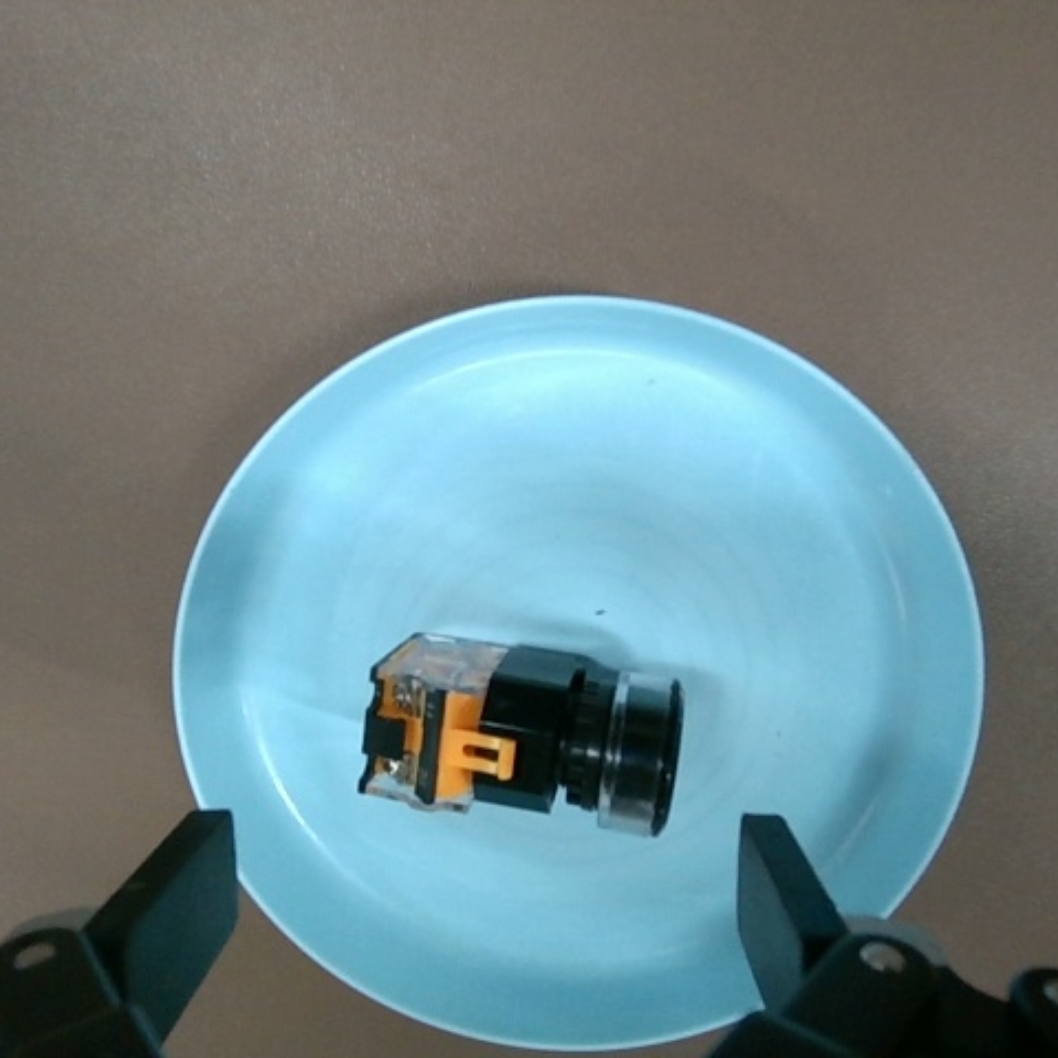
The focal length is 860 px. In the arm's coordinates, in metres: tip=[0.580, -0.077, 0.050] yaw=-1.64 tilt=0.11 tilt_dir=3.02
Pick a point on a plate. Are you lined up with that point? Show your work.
Plate: pixel (578, 483)
Going straight down, the gripper lands at: (493, 808)
Offset right in the picture ≈ 0.021 m
Offset up in the picture ≈ 0.066 m
Picture right, in the arm's axes = (cos(yaw), sin(yaw)) = (cos(-1.64), sin(-1.64)) = (-0.069, -0.998)
Picture up, in the arm's axes = (-sin(yaw), cos(yaw)) = (0.998, -0.069)
Move = offset right × picture right + offset up × picture up = 0.021 × (-0.069, -0.998) + 0.066 × (0.998, -0.069) = (0.064, -0.026) m
Goal = tip + move = (0.580, -0.077) + (0.064, -0.026) = (0.644, -0.103) m
Length of the move = √(0.064² + (-0.026)²) = 0.069 m
Lined up (within 0.02 m)? 0.069 ≥ 0.02, so no
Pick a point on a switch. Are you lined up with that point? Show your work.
Switch: pixel (523, 741)
Going straight down, the gripper lands at: (493, 808)
Offset right in the picture ≈ 0.007 m
Offset up in the picture ≈ 0.016 m
Picture right, in the arm's axes = (cos(yaw), sin(yaw)) = (cos(-1.64), sin(-1.64)) = (-0.069, -0.998)
Picture up, in the arm's axes = (-sin(yaw), cos(yaw)) = (0.998, -0.069)
Move = offset right × picture right + offset up × picture up = 0.007 × (-0.069, -0.998) + 0.016 × (0.998, -0.069) = (0.015, -0.008) m
Goal = tip + move = (0.580, -0.077) + (0.015, -0.008) = (0.595, -0.085) m
Length of the move = √(0.015² + (-0.008)²) = 0.017 m
Lined up (within 0.02 m)? 0.017 < 0.02, so yes
